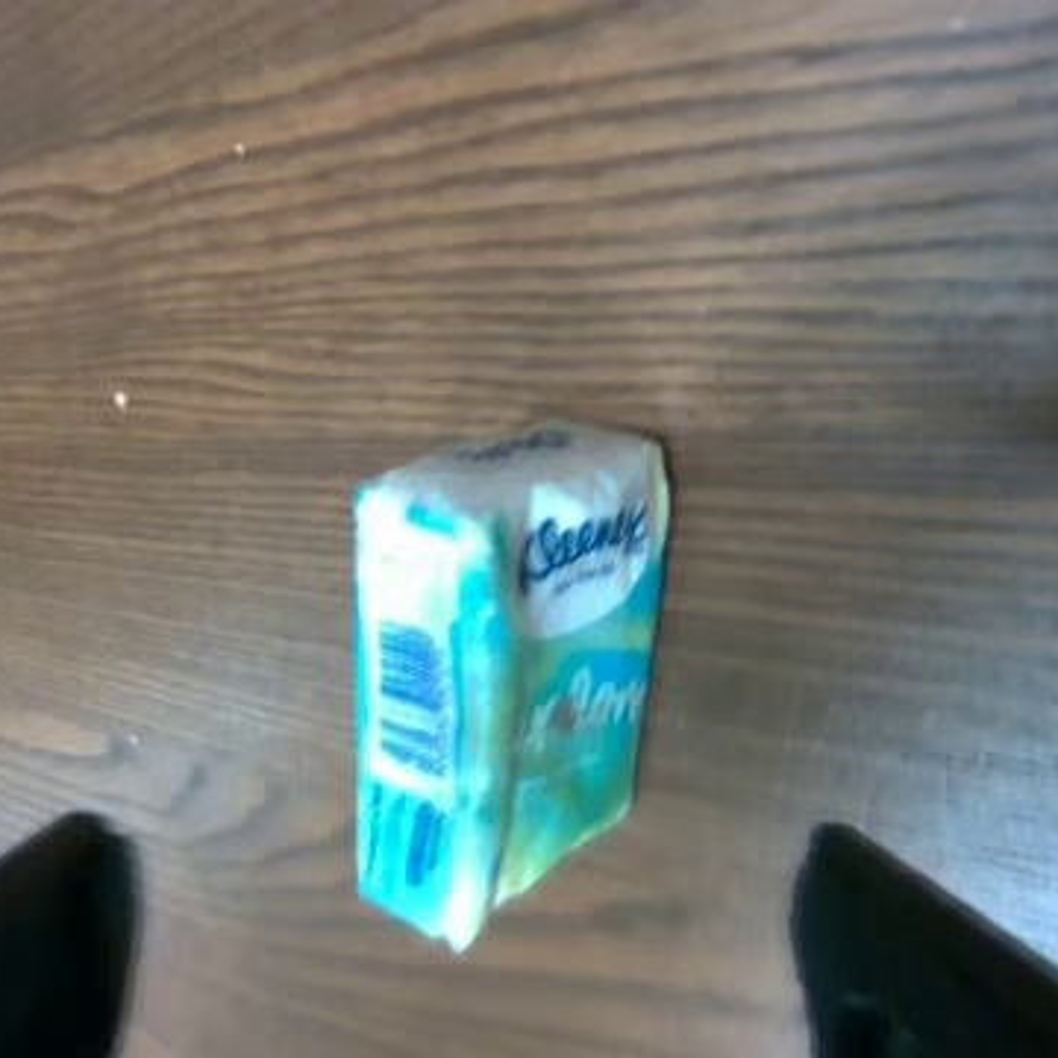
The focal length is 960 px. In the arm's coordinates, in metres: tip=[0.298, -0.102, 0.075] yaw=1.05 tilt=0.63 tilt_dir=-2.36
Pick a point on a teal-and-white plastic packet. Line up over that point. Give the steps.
Teal-and-white plastic packet: at (506, 530)
Spot straight below the gripper: (736, 615)
Offset right in the picture ≈ -0.017 m
Offset up in the picture ≈ 0.023 m
Picture right, in the arm's axes = (cos(yaw), sin(yaw)) = (cos(1.05), sin(1.05)) = (0.498, 0.867)
Picture up, in the arm's axes = (-sin(yaw), cos(yaw)) = (-0.867, 0.498)
Move = offset right × picture right + offset up × picture up = -0.017 × (0.498, 0.867) + 0.023 × (-0.867, 0.498) = (-0.028, -0.003) m
Goal = tip + move = (0.298, -0.102) + (-0.028, -0.003) = (0.270, -0.105) m
Length of the move = √((-0.028)² + (-0.003)²) = 0.028 m
Lined up already (within 0.02 m)? 0.028 ≥ 0.02, so no
